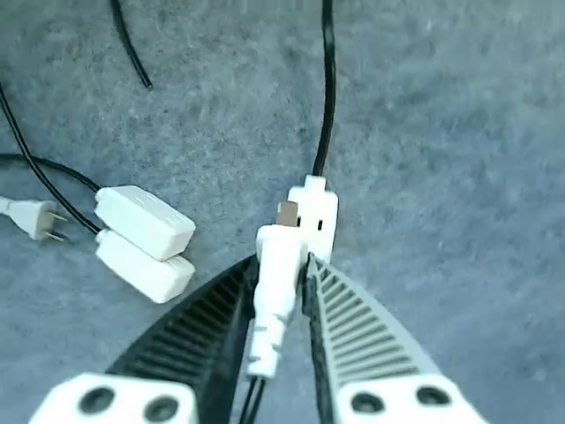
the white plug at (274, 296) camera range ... 12cm
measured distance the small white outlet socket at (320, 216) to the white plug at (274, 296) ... 10cm
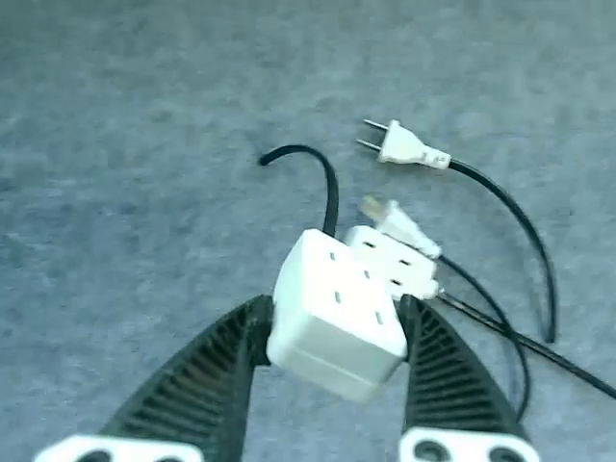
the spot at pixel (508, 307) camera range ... 25cm
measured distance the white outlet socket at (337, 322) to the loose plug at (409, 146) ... 17cm
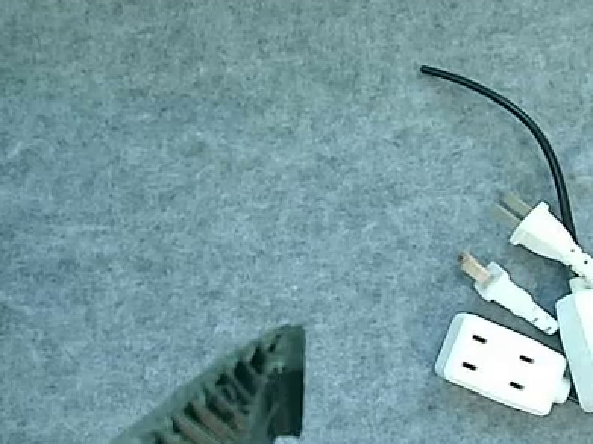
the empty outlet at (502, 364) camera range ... 27cm
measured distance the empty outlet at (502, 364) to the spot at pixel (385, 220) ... 8cm
